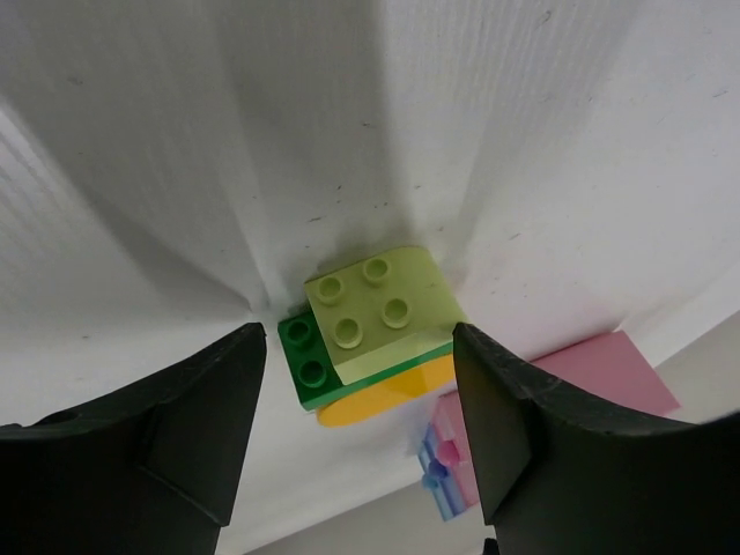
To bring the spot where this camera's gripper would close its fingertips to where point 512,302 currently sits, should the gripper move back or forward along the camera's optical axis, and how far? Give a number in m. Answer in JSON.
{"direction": "forward", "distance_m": 0.086}

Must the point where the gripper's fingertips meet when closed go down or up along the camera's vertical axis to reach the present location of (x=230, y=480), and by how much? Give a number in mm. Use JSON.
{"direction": "down", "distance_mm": 35}

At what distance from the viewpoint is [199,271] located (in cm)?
12.6

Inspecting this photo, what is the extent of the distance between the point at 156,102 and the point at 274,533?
26.79 inches

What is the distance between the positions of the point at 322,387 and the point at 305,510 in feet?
1.601

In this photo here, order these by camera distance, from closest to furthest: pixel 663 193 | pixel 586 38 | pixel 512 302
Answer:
1. pixel 586 38
2. pixel 663 193
3. pixel 512 302

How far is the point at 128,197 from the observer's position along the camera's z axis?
0.098m

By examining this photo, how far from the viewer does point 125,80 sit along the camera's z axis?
7.8 cm

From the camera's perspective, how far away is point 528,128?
0.421ft

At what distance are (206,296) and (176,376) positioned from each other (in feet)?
0.141

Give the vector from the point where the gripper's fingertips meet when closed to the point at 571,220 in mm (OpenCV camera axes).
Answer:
(87, -42, 35)

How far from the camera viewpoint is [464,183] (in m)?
0.138

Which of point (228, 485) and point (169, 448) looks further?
point (228, 485)

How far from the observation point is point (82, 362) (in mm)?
141

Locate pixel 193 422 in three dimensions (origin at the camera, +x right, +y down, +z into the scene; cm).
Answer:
(-3.7, 2.9, 9.3)

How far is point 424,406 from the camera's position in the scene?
0.348 metres

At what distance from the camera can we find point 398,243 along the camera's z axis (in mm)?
151

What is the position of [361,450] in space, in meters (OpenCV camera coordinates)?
(-0.010, 0.145, 0.394)

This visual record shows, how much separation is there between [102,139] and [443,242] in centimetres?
10.9

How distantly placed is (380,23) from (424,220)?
6.8cm

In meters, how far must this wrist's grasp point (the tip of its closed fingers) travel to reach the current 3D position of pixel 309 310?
0.025

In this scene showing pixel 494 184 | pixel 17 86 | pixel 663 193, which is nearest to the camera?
pixel 17 86

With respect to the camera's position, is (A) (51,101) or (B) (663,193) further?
(B) (663,193)

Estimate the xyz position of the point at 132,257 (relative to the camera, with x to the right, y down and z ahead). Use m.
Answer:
(-0.060, -0.007, 0.113)

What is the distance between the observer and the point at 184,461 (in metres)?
0.088

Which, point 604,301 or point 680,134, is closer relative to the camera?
point 680,134

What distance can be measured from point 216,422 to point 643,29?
143 mm
